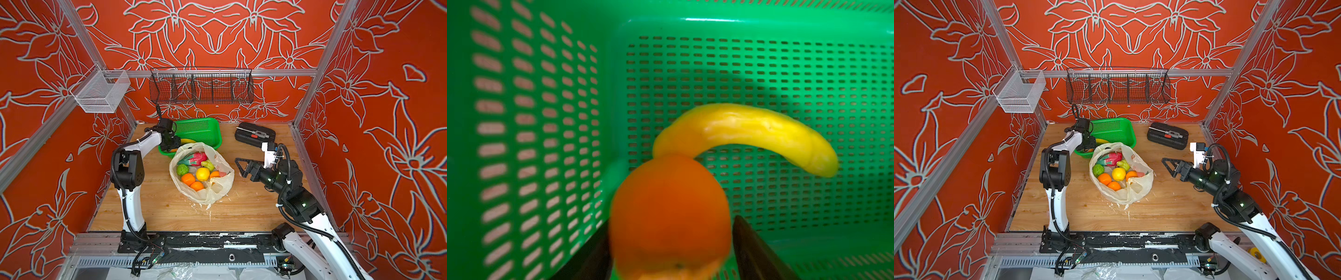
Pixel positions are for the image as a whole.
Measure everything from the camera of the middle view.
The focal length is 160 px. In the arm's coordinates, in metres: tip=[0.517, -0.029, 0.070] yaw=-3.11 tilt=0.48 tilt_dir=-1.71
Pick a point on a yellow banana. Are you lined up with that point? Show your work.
Yellow banana: pixel (749, 131)
Spot straight below the gripper: (673, 225)
Error right in the picture: about 0.054 m
Error up in the picture: about 0.053 m
Picture right, in the arm's axes = (cos(yaw), sin(yaw)) = (cos(-3.11), sin(-3.11)) = (-1.000, -0.032)
Picture up, in the arm's axes = (-sin(yaw), cos(yaw)) = (0.032, -1.000)
Move = error right * picture right + error up * picture up = 0.054 * (-1.000, -0.032) + 0.053 * (0.032, -1.000) = (-0.052, -0.055) m
New position = tip + move = (0.517, -0.029) + (-0.052, -0.055) = (0.465, -0.084) m
Length of the move = sqrt((-0.052)^2 + (-0.055)^2) = 0.076 m
Lined up (within 0.02 m)? 0.076 >= 0.02, so no
